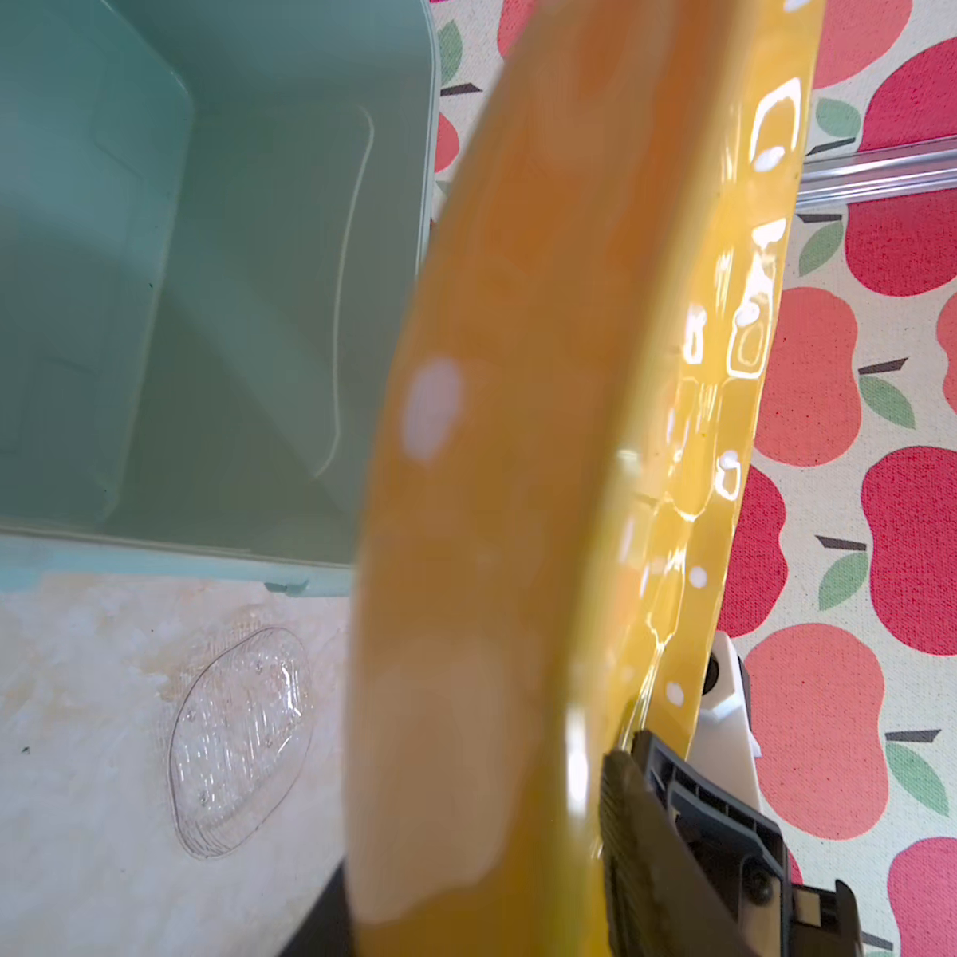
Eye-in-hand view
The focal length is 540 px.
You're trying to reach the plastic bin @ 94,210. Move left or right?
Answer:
The plastic bin @ 94,210 lies to the gripper's left.
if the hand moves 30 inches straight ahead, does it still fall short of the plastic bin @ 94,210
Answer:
No.
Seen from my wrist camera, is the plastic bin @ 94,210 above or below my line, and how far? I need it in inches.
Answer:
Aligning the fingers with the plastic bin @ 94,210, as seen in the wrist camera, takes a vertical move of 2.9 inches up.
